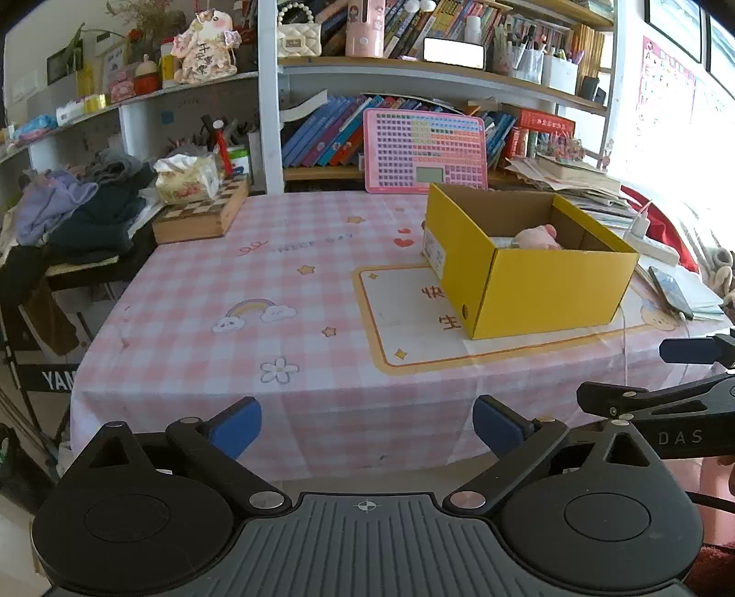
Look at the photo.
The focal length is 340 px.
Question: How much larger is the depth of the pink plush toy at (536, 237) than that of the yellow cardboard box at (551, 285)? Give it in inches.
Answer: About 2.2 in.

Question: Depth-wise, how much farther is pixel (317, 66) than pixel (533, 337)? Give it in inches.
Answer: About 11.6 in.

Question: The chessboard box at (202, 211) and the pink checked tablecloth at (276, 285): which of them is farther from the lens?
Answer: The chessboard box.

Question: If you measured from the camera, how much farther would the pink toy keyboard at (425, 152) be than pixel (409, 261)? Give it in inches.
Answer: About 9.3 in.

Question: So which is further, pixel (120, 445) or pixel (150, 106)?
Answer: Pixel (150, 106).

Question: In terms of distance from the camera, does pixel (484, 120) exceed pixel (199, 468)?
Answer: Yes.

